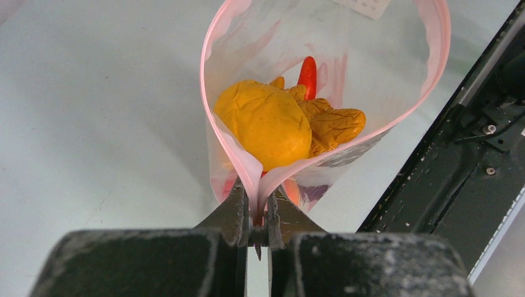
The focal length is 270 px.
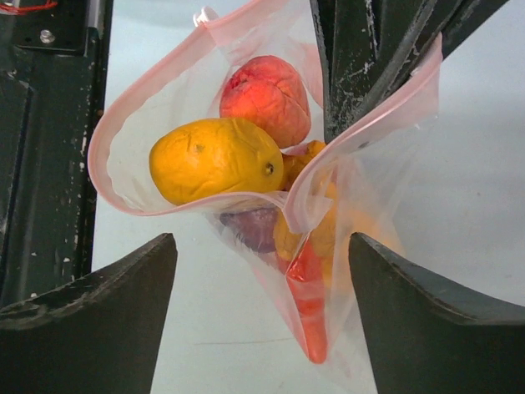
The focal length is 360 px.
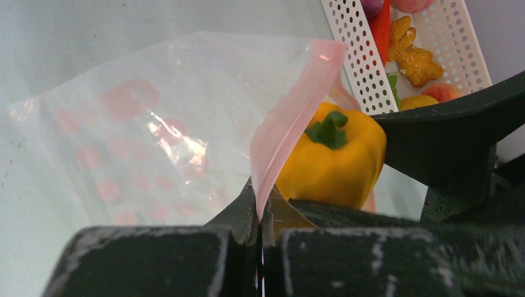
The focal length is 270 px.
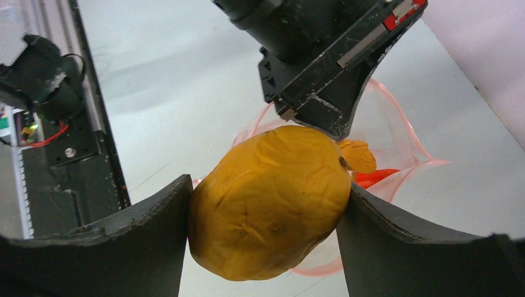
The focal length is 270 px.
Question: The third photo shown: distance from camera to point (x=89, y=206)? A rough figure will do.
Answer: 0.32 m

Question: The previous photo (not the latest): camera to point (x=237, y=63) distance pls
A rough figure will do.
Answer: 0.39 m

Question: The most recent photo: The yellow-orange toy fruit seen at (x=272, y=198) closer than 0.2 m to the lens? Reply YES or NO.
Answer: YES

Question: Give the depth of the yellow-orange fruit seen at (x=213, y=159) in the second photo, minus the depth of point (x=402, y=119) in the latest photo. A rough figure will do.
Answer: -0.34 m

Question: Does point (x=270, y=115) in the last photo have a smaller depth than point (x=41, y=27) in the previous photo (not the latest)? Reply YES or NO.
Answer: NO

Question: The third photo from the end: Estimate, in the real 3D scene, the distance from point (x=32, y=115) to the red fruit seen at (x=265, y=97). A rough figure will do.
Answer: 0.29 m

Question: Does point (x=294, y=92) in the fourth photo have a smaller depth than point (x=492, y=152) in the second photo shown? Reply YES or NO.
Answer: YES

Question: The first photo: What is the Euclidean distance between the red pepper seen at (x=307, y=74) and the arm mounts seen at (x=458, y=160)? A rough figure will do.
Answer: 0.26 m

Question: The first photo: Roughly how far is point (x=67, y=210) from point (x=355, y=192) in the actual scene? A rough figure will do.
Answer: 0.42 m

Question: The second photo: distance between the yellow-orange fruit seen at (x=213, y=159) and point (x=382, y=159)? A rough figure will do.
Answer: 0.31 m

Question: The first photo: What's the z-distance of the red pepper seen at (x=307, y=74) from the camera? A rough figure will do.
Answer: 0.24 m

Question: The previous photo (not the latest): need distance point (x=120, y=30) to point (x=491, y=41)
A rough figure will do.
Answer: 0.66 m

